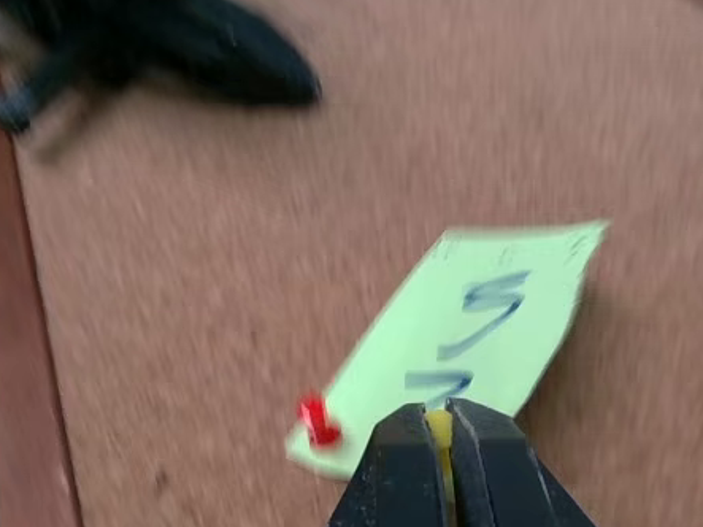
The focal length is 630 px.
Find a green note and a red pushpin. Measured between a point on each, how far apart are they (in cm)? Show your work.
Green note: pixel (472, 329), depth ~ 15.2 cm
Red pushpin: pixel (324, 432), depth ~ 13.6 cm
Gap across the image ~ 4.1 cm
Depth gap = 15.2 - 13.6 = 1.6 cm
Straight-line distance = sqrt(gap across the image**2 + depth gap**2) = sqrt(4.1**2 + 1.6**2) = 4.4 cm
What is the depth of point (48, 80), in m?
0.22
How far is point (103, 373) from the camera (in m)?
0.15
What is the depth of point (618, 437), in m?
0.14
